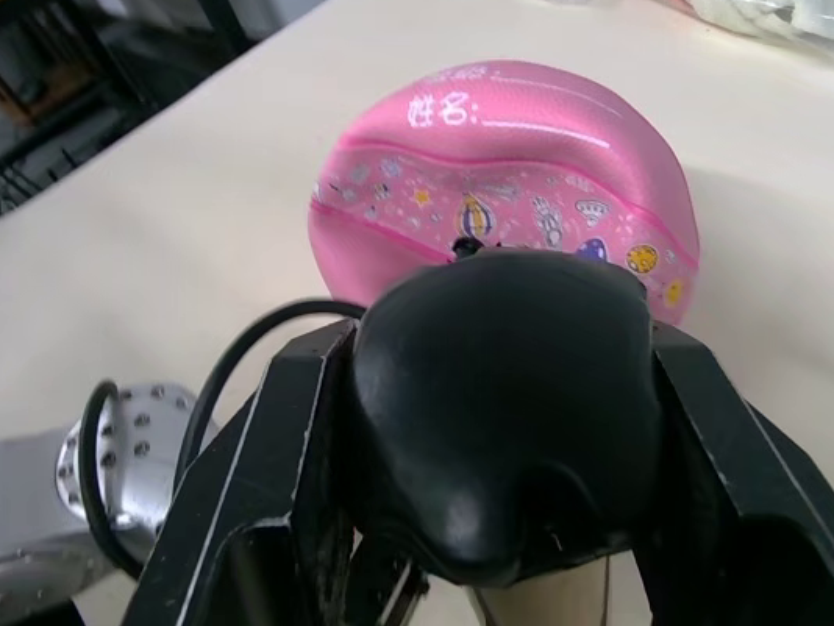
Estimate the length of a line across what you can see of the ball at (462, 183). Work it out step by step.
True span ≈ 16.4 cm
Endpoints: (318, 174), (689, 198)
Apparent span = √((689 − 318)² + (198 − 174)²) = 372 px
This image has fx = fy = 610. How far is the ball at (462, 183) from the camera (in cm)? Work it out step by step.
Distance = focal length × true span ÷ apparent span = 610 × 16.4 ÷ 372 = 26.9 cm
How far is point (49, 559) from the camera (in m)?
0.217
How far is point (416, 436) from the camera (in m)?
0.063
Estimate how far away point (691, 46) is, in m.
0.486
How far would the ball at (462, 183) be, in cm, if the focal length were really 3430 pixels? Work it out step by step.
Distance = focal length × true span ÷ apparent span = 3430 × 16.4 ÷ 372 = 151.2 cm
